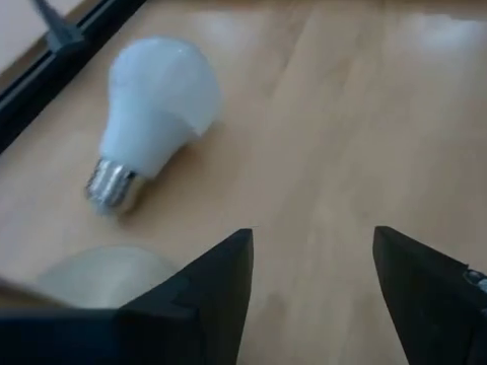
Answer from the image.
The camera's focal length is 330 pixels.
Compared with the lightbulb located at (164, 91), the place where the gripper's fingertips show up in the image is lower.
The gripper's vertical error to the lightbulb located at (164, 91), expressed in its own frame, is 4.4 cm up.
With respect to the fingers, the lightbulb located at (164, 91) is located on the left.
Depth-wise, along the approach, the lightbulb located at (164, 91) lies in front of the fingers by 6.8 cm.
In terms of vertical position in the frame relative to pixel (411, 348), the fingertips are further up.
